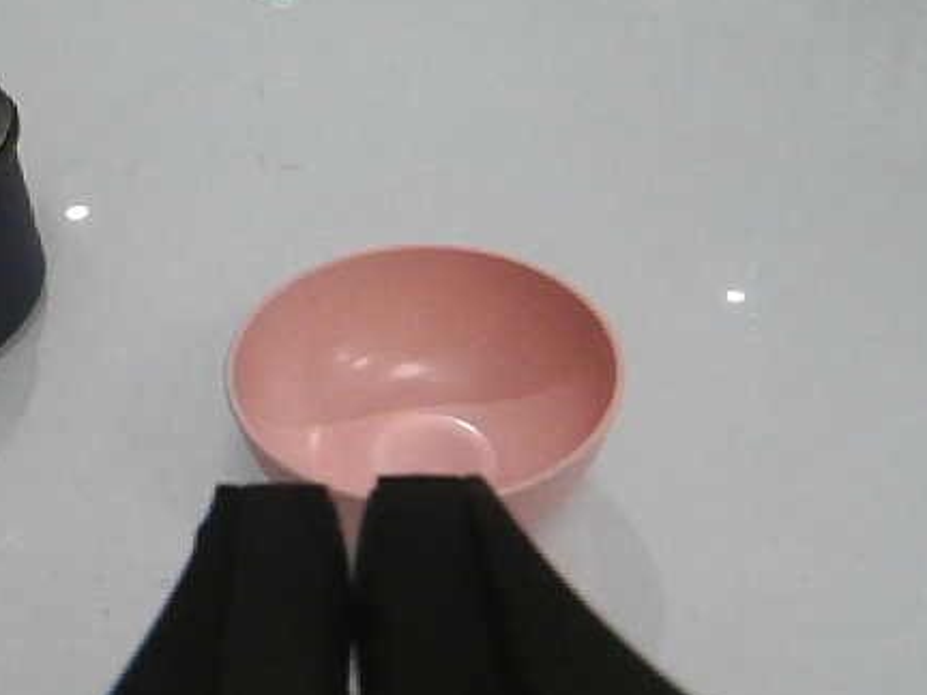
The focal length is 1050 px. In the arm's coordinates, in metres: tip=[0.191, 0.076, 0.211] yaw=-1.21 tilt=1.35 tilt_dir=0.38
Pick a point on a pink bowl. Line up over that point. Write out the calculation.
Pink bowl: at (402, 359)
Spot straight below the gripper: (354, 561)
Offset right in the image ≈ 0.006 m
Offset up in the image ≈ 0.249 m
Image right, in the arm's axes = (cos(yaw), sin(yaw)) = (cos(-1.21), sin(-1.21)) = (0.353, -0.936)
Image up, in the arm's axes = (-sin(yaw), cos(yaw)) = (0.936, 0.353)
Move = offset right × image right + offset up × image up = 0.006 × (0.353, -0.936) + 0.249 × (0.936, 0.353) = (0.235, 0.082) m
Target = tip + move = (0.191, 0.076) + (0.235, 0.082) = (0.426, 0.158) m
Length of the move = √(0.235² + 0.082²) = 0.249 m
Lined up to begin with (within 0.02 m)? 0.249 ≥ 0.02, so no
